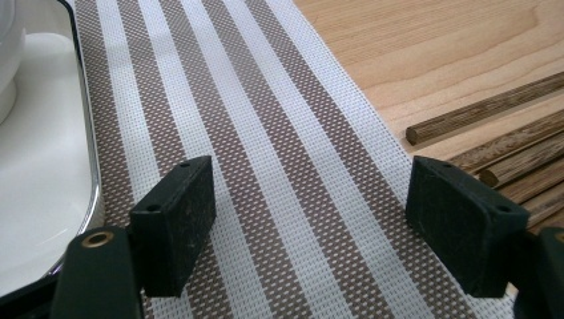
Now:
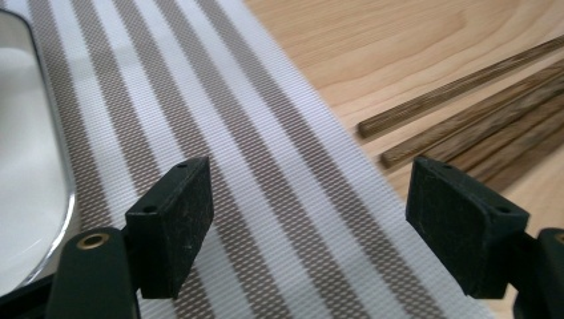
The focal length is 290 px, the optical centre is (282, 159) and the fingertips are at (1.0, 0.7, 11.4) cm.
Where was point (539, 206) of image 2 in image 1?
out of view
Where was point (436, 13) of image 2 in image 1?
[502, 9]
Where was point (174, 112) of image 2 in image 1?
[208, 105]
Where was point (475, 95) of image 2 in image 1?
[551, 102]
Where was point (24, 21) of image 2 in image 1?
[68, 6]
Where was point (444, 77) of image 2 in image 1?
[512, 82]
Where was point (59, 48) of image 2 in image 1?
[98, 35]
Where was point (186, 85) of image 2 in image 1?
[223, 77]
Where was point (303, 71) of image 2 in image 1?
[348, 68]
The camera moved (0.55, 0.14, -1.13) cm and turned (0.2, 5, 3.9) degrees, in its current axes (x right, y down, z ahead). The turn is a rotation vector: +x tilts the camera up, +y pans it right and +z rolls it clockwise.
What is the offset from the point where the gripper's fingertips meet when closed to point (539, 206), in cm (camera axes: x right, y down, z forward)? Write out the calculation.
Same point in image 1: out of view, so can't triangulate
Depth by eye ~ 11.9 cm
Right of the camera ~ 10.7 cm
Down from the camera ~ 2.0 cm
Offset = (right, down, depth) - fingertips = (10.7, 2.0, 11.9) - (1.0, 0.7, 11.4) = (9.7, 1.3, 0.5) cm
Would the fingertips close on that exact spot? no
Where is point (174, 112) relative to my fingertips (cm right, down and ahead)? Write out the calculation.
Same point in image 1: (208, 105)
Lens distortion: small
Without the rotation = (208, 105) rotated by (-0.2, -5, -3.9) degrees = (177, 111)
Parallax in x = 177 - 174 = 3 px, too small to triangulate
Depth by eye ~ 13.7 cm
Right of the camera = (x - centre x) * depth / focal length = (174 - 282) * 13.7 / 290 = -5.1 cm
Down from the camera = (y - centre y) * depth / focal length = (112 - 159) * 13.7 / 290 = -2.2 cm
Offset = (right, down, depth) - fingertips = (-5.1, -2.2, 13.7) - (1.0, 0.7, 11.4) = (-6.1, -2.9, 2.3) cm
Would the fingertips close on that exact spot? no
